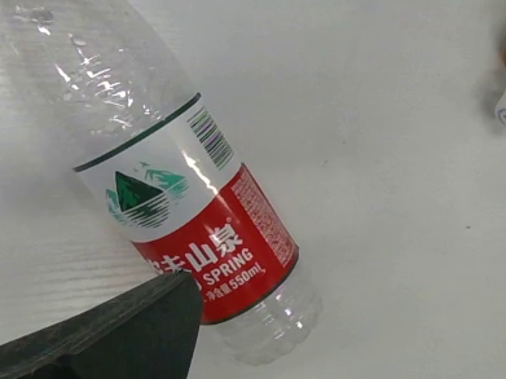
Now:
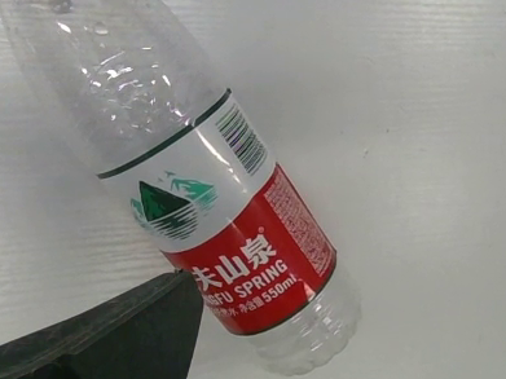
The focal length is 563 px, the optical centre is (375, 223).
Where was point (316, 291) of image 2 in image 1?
[279, 281]
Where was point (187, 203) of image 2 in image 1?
[159, 193]
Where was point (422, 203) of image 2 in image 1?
[378, 211]
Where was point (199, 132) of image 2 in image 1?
[172, 127]
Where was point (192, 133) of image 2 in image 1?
[165, 128]
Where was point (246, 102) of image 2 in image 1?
[213, 110]
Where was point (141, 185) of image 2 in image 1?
[117, 175]
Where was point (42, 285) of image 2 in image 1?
[13, 281]
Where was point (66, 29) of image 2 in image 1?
[49, 34]
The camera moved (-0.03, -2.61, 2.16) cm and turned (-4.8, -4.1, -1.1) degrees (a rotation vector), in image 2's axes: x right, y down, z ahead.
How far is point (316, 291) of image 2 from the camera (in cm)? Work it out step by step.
In image 1: (279, 281)
Lens distortion: small
Without the rotation = (279, 281) rotated by (4.8, 4.1, 1.1) degrees = (320, 232)
Shift in y = 232 - 291 = -59 px
Pixels from centre = 232 - 223 = 9 px
Depth = (focal length × move down - pixels from centre × move ahead) / shift = (563 × (-2.61) - 9 × 2.16) / (-59) = (-1469.43 - 19.44) / (-59) = -1488.87 / (-59) = 25.2 cm
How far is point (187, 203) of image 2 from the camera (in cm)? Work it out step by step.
In image 1: (159, 193)
Lens distortion: small
Without the rotation = (159, 193) rotated by (4.8, 4.1, 1.1) degrees = (204, 143)
Shift in y = 143 - 203 = -60 px
Pixels from centre = 143 - 223 = -80 px
Depth = (focal length × move down - pixels from centre × move ahead) / shift = (563 × (-2.61) - (-80) × 2.16) / (-60) = (-1469.43 - (-172.8)) / (-60) = -1296.63 / (-60) = 21.6 cm
